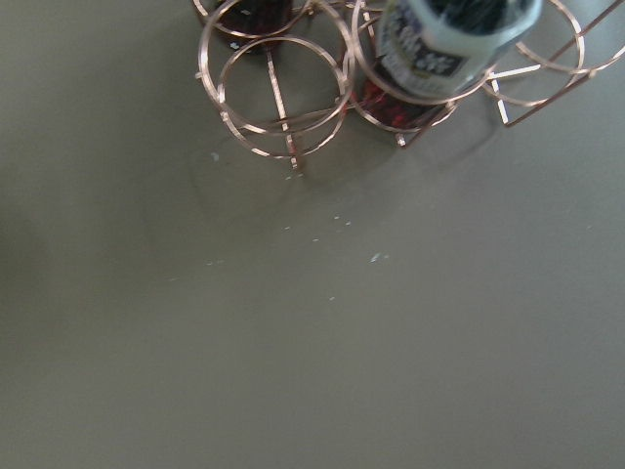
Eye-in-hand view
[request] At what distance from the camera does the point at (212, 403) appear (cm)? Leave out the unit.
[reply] 35.6
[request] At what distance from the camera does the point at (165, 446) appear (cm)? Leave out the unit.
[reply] 35.2
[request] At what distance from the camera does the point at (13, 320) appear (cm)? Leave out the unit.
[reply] 35.4
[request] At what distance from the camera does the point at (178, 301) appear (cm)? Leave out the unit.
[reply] 36.0
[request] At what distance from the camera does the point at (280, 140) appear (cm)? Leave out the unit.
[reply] 37.3
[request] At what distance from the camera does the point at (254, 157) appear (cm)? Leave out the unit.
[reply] 37.1
